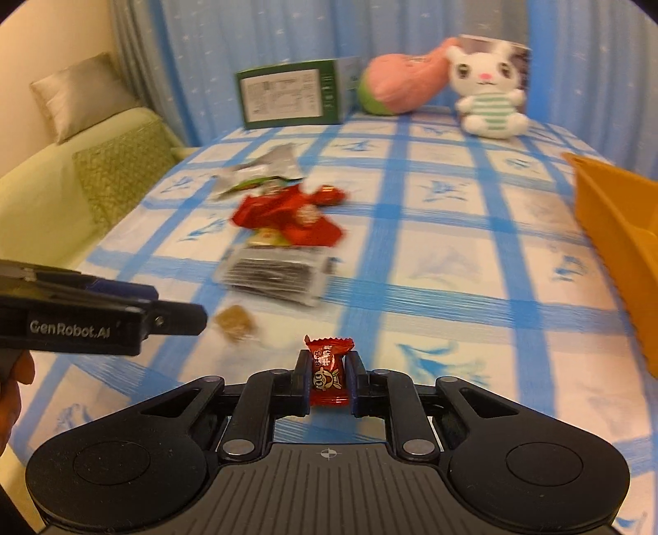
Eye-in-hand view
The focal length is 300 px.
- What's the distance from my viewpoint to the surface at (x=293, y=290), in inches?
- 8.1 inches.
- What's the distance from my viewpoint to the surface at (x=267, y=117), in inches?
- 20.7 inches.
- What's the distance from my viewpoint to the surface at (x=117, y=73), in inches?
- 37.2 inches.
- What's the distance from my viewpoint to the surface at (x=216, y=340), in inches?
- 7.8 inches.
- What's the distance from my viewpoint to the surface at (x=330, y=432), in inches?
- 5.8 inches.
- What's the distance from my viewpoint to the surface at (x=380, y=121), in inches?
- 20.1 inches.
